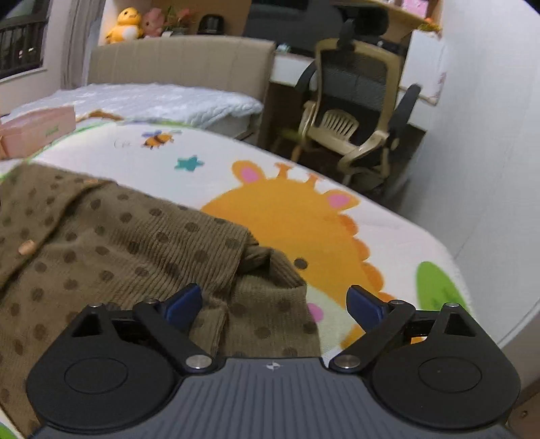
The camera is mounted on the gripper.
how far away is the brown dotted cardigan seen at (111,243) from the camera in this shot It's about 0.141 m away.
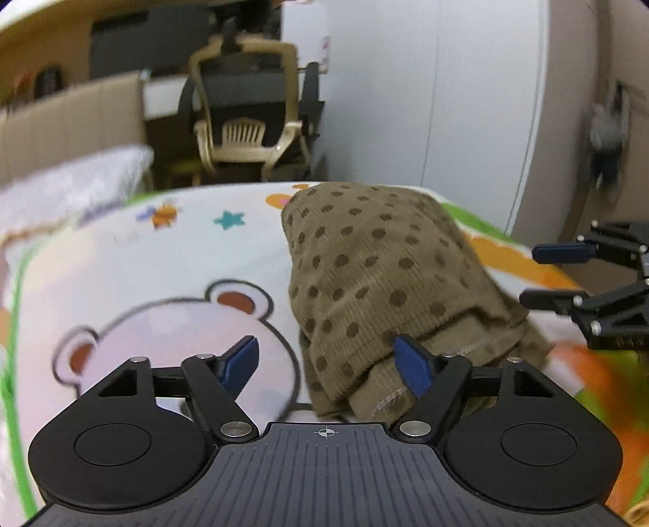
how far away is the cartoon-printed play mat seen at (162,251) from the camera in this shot It's about 0.317 m away.
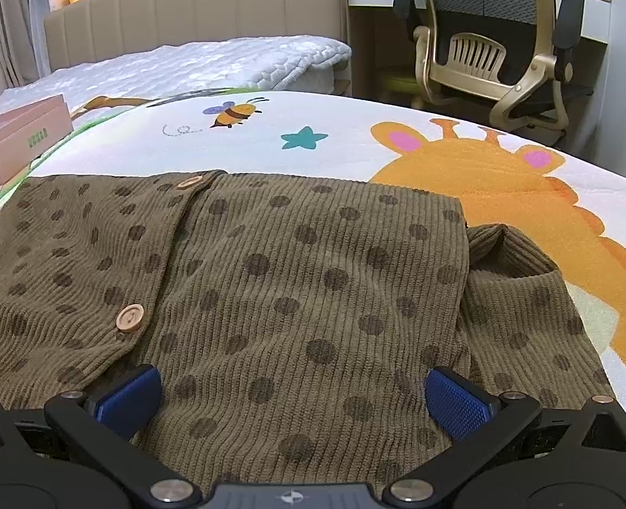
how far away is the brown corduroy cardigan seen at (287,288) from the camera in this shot It's about 0.155 m away.
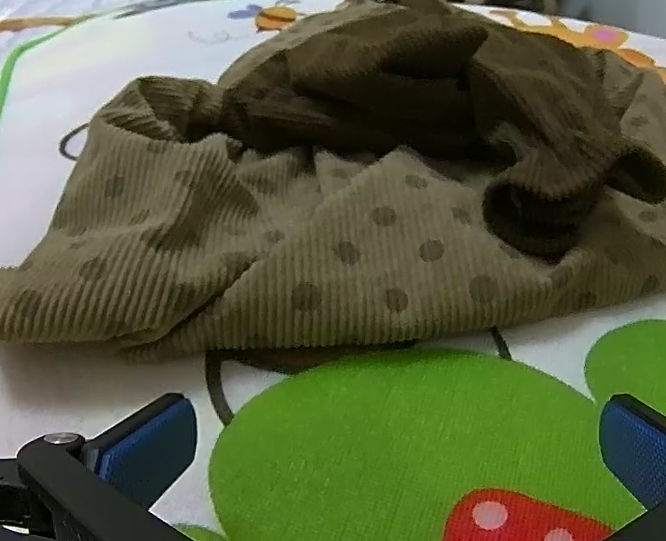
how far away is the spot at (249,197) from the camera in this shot It's about 0.244 m away.
